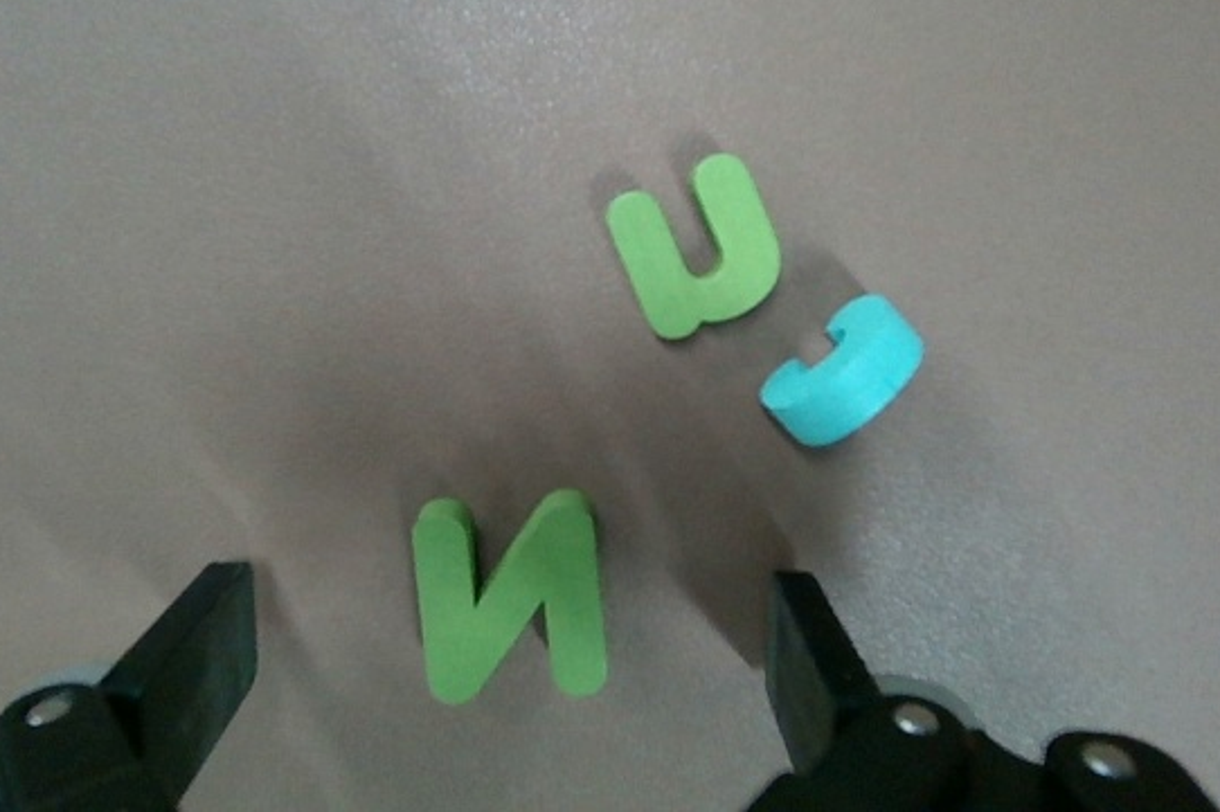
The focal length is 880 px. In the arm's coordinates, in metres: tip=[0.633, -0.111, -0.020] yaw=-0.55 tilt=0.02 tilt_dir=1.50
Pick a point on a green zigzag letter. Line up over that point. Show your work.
Green zigzag letter: at (473, 626)
Spot straight below the gripper: (512, 611)
Error right in the image ≈ -0.005 m
Error up in the image ≈ 0.008 m
Image right, in the arm's axes = (cos(yaw), sin(yaw)) = (cos(-0.55), sin(-0.55)) = (0.853, -0.523)
Image up, in the arm's axes = (-sin(yaw), cos(yaw)) = (0.523, 0.853)
Move = error right * image right + error up * image up = -0.005 * (0.853, -0.523) + 0.008 * (0.523, 0.853) = (0.000, 0.009) m
Goal = tip + move = (0.633, -0.111) + (0.000, 0.009) = (0.633, -0.102) m
Length of the move = sqrt(0.000^2 + 0.009^2) = 0.009 m
Lined up already (within 0.02 m)? 0.009 < 0.02, so yes
